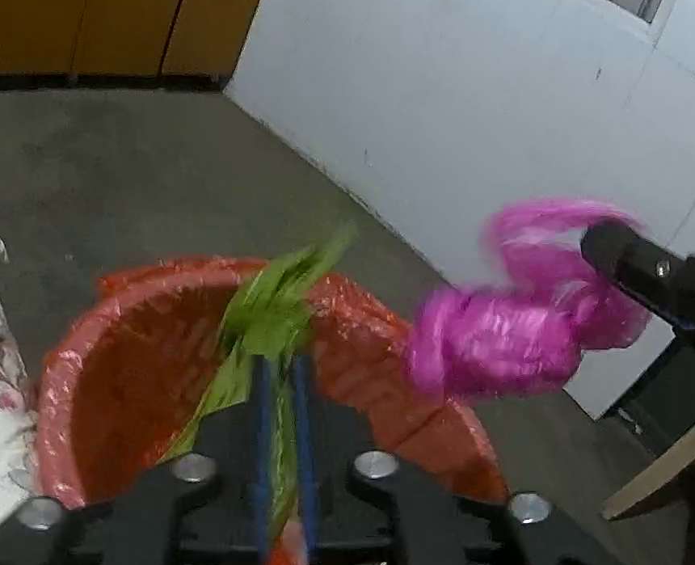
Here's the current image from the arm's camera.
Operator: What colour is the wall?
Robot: The wall is white.
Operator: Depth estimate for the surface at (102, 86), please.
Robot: 1638 mm.
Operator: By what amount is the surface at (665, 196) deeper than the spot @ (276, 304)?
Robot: 957 mm.
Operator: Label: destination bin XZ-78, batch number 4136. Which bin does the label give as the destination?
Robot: XZ-78
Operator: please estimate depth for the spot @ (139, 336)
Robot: 279 mm.
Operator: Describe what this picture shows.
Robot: A black gripper holds something green and leafy-looking over a round red container, with a bright pink bundle hanging from another black arm at the right.
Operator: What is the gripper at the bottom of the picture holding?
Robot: A long, green, leafy-looking item
